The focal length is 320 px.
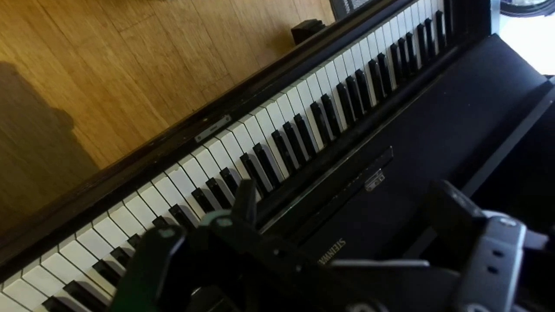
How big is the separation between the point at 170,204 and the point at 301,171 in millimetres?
243

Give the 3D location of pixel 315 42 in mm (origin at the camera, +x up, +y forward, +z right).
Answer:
(227, 629, 70)

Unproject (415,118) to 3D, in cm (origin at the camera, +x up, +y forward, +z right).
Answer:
(7.8, 64.6, 27.6)

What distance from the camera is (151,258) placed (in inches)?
3.75

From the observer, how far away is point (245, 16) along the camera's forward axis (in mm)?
1245

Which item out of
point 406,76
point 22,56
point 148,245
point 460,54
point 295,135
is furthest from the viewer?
point 22,56

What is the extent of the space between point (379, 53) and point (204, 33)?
0.755m

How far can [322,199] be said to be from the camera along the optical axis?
0.549m

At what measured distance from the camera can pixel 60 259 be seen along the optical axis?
0.412m

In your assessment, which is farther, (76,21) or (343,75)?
(76,21)

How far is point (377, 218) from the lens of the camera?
0.538 m

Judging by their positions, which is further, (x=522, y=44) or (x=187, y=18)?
(x=187, y=18)

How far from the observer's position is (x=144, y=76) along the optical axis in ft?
3.607

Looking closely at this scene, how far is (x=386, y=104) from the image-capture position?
678 mm

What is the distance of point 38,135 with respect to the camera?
3.197 feet

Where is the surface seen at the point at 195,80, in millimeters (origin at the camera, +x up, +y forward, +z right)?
(288, 1202, -317)

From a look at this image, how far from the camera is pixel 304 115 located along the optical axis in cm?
57.9

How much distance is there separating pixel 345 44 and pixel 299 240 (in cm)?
37.6

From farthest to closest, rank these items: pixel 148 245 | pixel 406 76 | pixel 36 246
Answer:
1. pixel 406 76
2. pixel 36 246
3. pixel 148 245

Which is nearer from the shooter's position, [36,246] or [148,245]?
[148,245]

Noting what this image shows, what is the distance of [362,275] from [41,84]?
1.157 meters

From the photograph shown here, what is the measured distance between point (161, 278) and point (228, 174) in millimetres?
437

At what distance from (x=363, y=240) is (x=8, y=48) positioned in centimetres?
106.5
